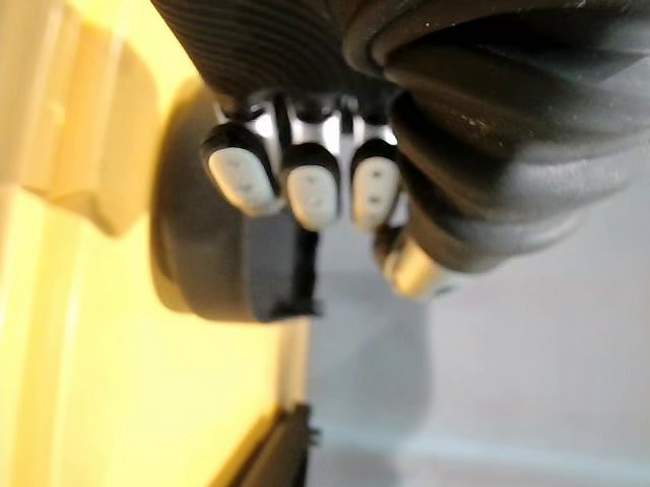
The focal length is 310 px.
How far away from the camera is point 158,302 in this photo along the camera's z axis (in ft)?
0.472

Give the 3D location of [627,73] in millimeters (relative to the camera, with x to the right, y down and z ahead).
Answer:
(40, -25, 42)

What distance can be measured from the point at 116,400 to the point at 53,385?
1.54 inches

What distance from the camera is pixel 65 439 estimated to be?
96 mm

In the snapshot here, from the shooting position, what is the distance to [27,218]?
84 mm

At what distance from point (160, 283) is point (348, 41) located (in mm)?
137

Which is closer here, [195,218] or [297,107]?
[297,107]

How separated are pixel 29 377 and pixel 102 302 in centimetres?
3.3

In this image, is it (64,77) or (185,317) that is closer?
(64,77)

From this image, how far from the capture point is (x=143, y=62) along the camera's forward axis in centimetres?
12.4

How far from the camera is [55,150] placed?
0.294 ft

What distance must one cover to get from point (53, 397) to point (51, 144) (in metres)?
0.074

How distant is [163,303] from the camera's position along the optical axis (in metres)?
0.148

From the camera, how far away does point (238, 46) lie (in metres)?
0.063

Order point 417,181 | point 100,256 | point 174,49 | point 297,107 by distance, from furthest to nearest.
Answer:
point 174,49 > point 100,256 > point 297,107 > point 417,181

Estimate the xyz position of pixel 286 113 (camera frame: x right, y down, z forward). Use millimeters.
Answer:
(-15, -41, 89)

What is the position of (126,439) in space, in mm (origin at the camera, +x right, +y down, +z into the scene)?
(-88, 78, 127)

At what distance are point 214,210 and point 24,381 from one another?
0.272 ft

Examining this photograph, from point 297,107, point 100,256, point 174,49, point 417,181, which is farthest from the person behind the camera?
point 174,49

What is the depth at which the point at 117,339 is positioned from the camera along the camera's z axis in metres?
0.120

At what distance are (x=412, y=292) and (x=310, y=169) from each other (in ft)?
0.155

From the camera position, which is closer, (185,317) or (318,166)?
(318,166)

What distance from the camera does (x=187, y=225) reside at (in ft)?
0.449
